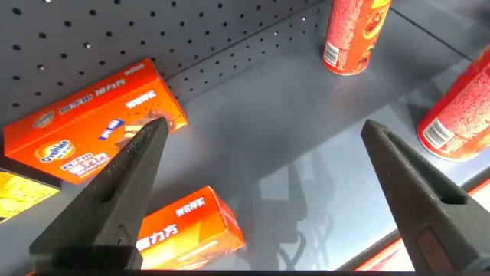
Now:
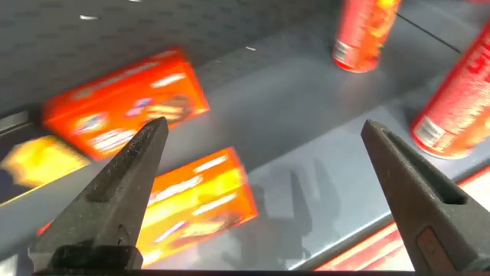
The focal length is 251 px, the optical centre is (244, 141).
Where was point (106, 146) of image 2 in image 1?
[81, 170]
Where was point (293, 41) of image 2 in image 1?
[278, 42]
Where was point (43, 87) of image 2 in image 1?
out of view
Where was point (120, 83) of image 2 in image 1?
[87, 105]
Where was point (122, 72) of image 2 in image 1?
[89, 91]
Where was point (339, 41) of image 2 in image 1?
[329, 43]
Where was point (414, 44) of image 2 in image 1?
[407, 41]
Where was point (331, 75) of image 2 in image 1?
[320, 79]
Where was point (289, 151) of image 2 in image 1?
[278, 168]
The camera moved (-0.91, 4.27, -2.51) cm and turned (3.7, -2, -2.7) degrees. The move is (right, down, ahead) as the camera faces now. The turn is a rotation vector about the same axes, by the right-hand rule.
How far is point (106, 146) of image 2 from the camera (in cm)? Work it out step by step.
Match in image 1: (81, 170)
Lens distortion: small
Corrected for the turn = (81, 170) rotated by (-3.7, 2, 2.7) degrees = (90, 178)
Disparity in y = 178 − 146 = 32 px
Pixels from centre = 178 − 141 = 37 px
Depth = (focal length × move down − pixels from centre × move ahead) ÷ disparity = (251 × 4.27 − 37 × (-2.51)) ÷ 32 = (1071.77 − (-92.87)) ÷ 32 = 1164.64 ÷ 32 = 36.4 cm
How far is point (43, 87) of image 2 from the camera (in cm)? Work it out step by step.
Match in image 1: out of view, so can't triangulate
Estimated depth ≈ 30.5 cm
